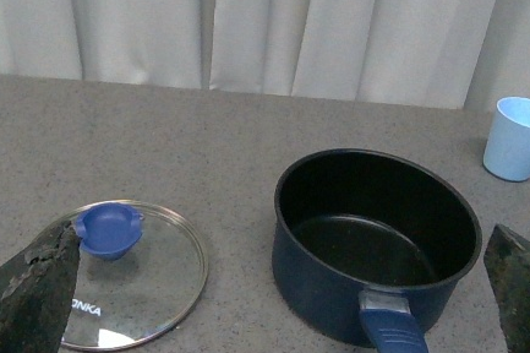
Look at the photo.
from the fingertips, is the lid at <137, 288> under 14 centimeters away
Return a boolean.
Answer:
false
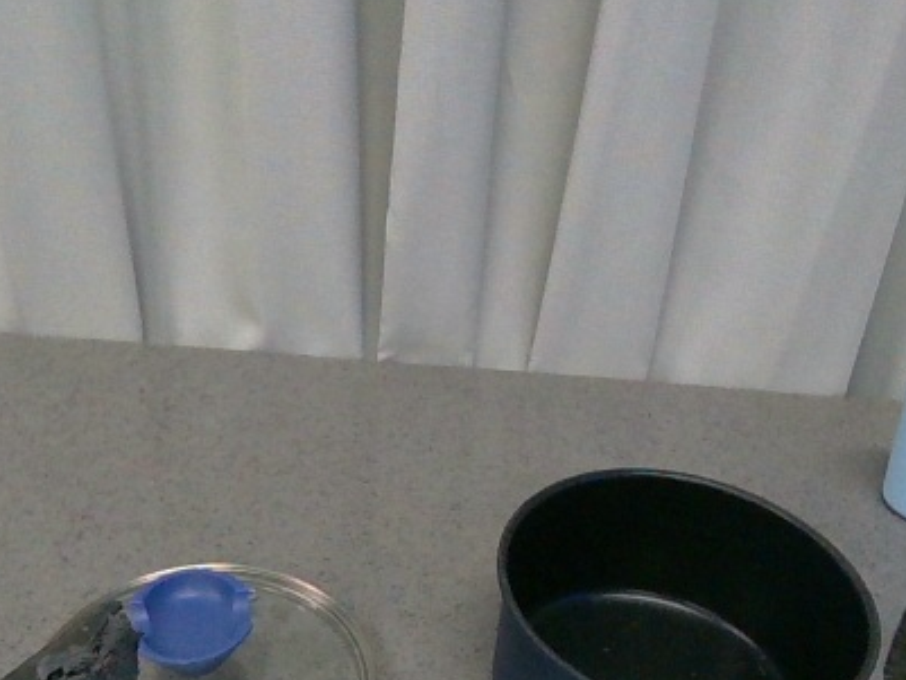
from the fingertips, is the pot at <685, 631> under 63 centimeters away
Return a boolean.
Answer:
true
